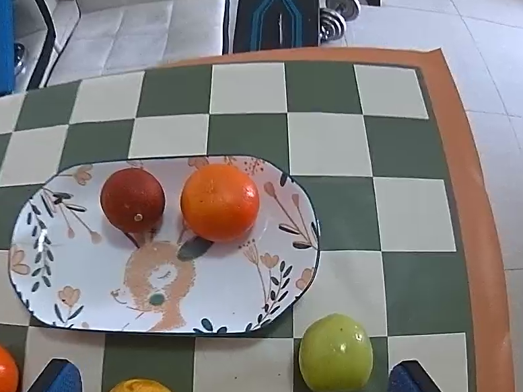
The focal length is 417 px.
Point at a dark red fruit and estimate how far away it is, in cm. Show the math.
Position in the image: (133, 198)
Opposite edges: (132, 167), (132, 233)
Size in the image = 233 - 167 = 66 px
Real size: about 5.3 cm
Depth = focal length * real size / size in the image = 417 * 5.3 / 66 = 33.5 cm
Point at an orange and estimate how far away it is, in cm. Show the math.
Position in the image: (221, 202)
Opposite edges: (180, 202), (260, 202)
Size in the image = 260 - 180 = 80 px
Real size: about 6.2 cm
Depth = focal length * real size / size in the image = 417 * 6.2 / 80 = 32.3 cm
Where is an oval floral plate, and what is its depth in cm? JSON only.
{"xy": [75, 278], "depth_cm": 35.0}
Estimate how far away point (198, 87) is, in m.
0.422
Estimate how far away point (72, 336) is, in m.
0.340
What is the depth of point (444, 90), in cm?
39.9
